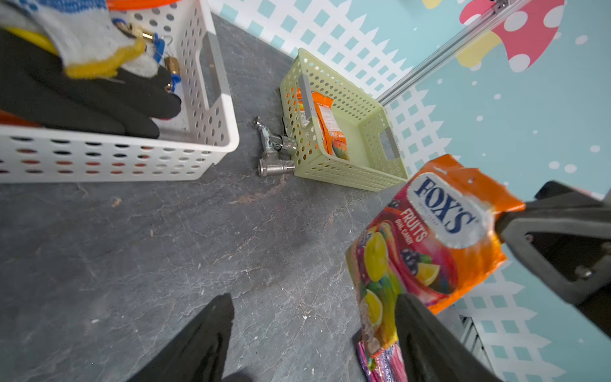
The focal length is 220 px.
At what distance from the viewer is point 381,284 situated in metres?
0.193

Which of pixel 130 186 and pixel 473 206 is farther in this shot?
pixel 130 186

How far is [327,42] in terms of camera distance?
56.0cm

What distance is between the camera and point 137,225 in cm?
21.1

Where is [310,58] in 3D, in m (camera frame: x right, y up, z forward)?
(0.009, 0.226, 0.392)

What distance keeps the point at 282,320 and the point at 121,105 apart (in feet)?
0.843

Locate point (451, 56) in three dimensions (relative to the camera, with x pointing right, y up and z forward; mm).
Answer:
(472, 407, 686)

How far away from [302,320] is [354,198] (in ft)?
0.849

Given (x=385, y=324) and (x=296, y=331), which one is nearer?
(x=385, y=324)

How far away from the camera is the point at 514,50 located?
58.3cm

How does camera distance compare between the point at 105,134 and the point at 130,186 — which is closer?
the point at 105,134

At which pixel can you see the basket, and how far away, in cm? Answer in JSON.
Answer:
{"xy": [333, 171], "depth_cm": 37.4}

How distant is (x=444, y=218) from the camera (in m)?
0.169

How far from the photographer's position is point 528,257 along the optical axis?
0.485ft

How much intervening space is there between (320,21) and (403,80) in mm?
419

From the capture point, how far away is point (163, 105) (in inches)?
7.53

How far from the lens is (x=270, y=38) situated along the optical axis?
51.0 cm

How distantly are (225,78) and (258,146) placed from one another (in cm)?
12.1
